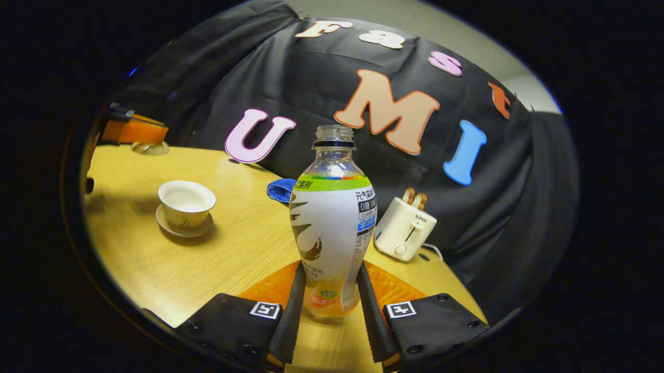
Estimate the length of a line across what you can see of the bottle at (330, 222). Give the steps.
Actual size ≈ 5.6 cm
Endpoints: (292, 228), (375, 216)
Size in pixels = √((375 - 292)² + (228 - 216)²) = 84 px
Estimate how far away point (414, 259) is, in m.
0.473
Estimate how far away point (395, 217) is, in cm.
44.8
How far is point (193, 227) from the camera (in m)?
0.177
